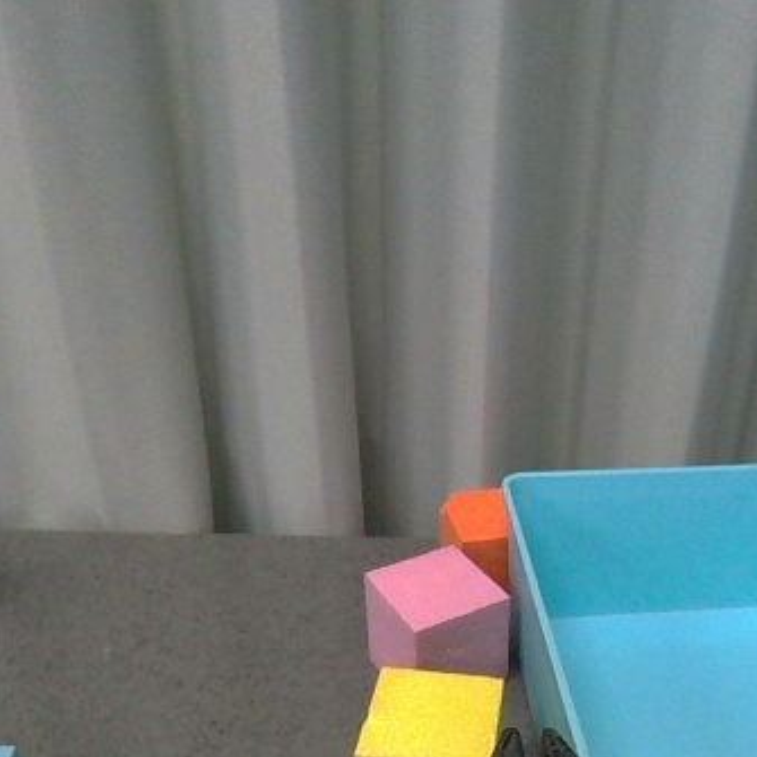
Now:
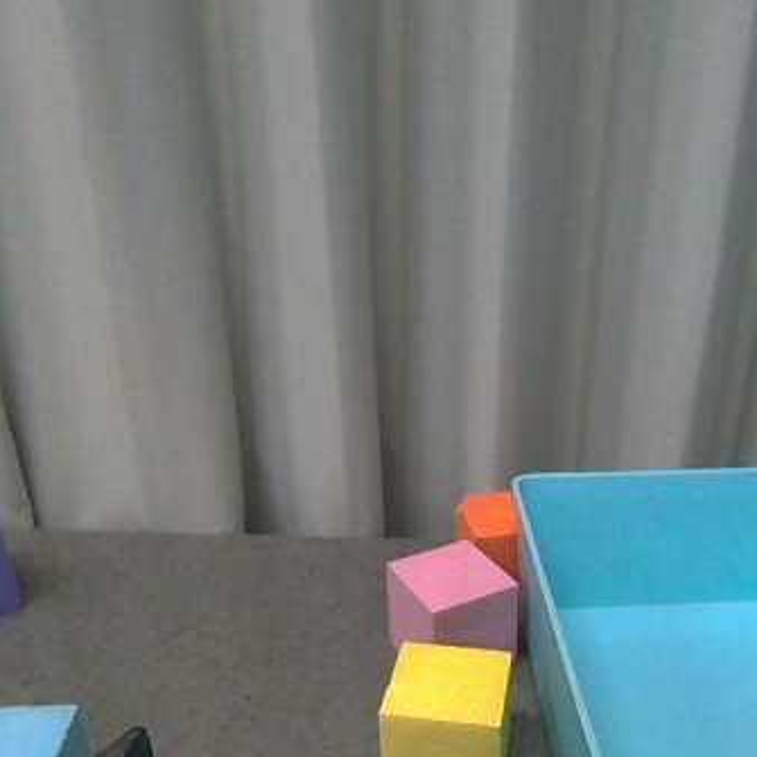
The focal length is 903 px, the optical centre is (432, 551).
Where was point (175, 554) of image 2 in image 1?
[136, 558]
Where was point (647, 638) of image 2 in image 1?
[649, 649]
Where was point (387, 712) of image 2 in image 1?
[364, 753]
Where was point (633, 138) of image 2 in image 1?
[634, 98]
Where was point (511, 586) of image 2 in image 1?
[501, 599]
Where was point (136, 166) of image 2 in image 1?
[80, 130]
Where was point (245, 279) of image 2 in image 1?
[206, 256]
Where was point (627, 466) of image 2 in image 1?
[624, 458]
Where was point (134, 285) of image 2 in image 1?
[82, 264]
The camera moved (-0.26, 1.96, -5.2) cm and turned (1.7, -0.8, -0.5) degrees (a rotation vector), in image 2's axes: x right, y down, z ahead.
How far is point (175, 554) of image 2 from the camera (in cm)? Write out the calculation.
Match in image 1: (136, 558)
Lens distortion: small
Without the rotation = (136, 558) rotated by (-1.7, 0.8, 0.5) degrees = (150, 582)
Parallax in y = 582 - 554 = 28 px
Pixels from centre = 582 - 551 = 31 px
Depth = (focal length × move down - pixels from centre × move ahead) / parallax = (903 × 1.96 - 31 × (-5.2)) / 28 = (1769.88 - (-161.2)) / 28 = 1931.08 / 28 = 69.0 cm
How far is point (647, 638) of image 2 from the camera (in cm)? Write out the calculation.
Match in image 1: (649, 649)
Lens distortion: small
Without the rotation = (649, 649) rotated by (-1.7, 0.8, 0.5) degrees = (662, 679)
Parallax in y = 679 - 638 = 41 px
Pixels from centre = 679 - 551 = 128 px
Depth = (focal length × move down - pixels from centre × move ahead) / parallax = (903 × 1.96 - 128 × (-5.2)) / 41 = (1769.88 - (-665.6)) / 41 = 2435.48 / 41 = 59.4 cm
